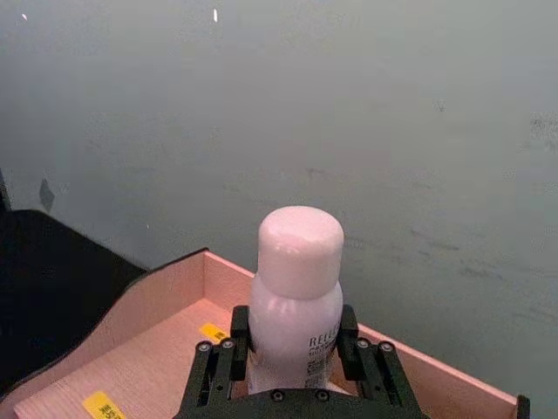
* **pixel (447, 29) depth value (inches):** 9.6
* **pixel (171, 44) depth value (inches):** 15.8
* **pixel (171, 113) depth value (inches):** 17.0
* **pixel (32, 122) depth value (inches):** 25.7
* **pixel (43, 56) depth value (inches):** 22.3
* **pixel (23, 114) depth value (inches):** 26.2
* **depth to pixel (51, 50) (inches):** 21.5
